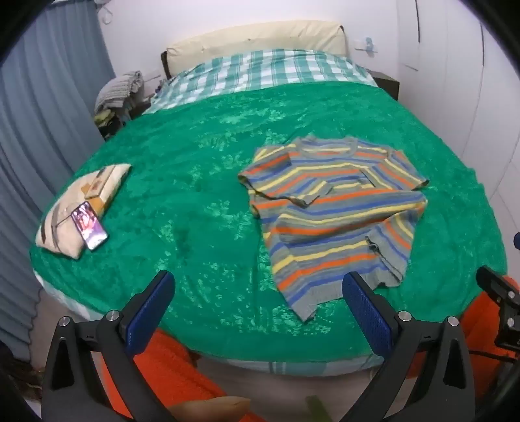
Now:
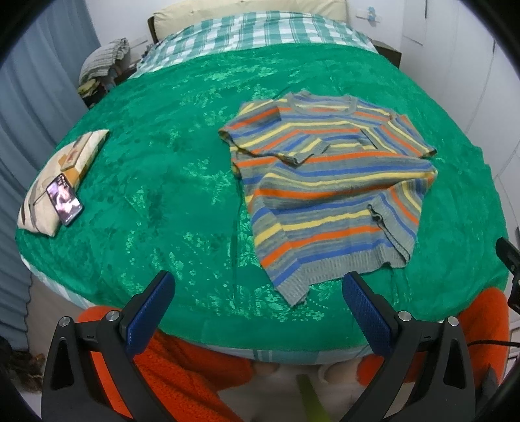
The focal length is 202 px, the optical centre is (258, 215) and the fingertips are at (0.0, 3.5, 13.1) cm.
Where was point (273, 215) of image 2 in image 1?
[287, 248]
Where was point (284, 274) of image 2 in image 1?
[296, 295]
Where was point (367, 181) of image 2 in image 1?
[365, 216]
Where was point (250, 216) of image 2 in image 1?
[268, 249]
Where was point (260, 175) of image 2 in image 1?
[275, 215]
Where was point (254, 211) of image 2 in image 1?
[272, 245]
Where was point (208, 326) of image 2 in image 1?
[230, 342]
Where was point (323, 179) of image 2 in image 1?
[328, 217]
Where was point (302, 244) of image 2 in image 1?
[311, 271]
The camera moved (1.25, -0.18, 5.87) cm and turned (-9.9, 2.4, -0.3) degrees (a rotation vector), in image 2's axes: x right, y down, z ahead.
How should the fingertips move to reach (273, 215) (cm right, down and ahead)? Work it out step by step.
Match in image 1: (287, 248)
Lens distortion: small
Corrected for the turn = (287, 248) rotated by (9.9, -2.4, 0.3) degrees = (278, 213)
Parallax in x = 278 - 273 = 5 px, too small to triangulate
Estimated depth: about 25.8 cm
Right of the camera = (x - centre x) * depth / focal length = (273 - 258) * 25.8 / 202 = 1.9 cm
Down from the camera = (y - centre y) * depth / focal length = (215 - 215) * 25.8 / 202 = 0.0 cm
From the fingertips = (right, down, depth) - fingertips = (1.9, 0.0, 25.8) - (0.0, 3.5, 13.1) = (1.9, -3.5, 12.7) cm
Between the fingers? no
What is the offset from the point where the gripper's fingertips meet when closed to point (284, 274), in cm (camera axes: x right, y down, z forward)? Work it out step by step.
Match in image 1: (296, 295)
Lens distortion: too large to triangulate
Estimated depth: about 22.9 cm
Right of the camera: about 3.1 cm
Down from the camera: about 7.0 cm
From the fingertips = (right, down, depth) - fingertips = (3.1, 7.0, 22.9) - (0.0, 3.5, 13.1) = (3.1, 3.5, 9.8) cm
Between the fingers? no
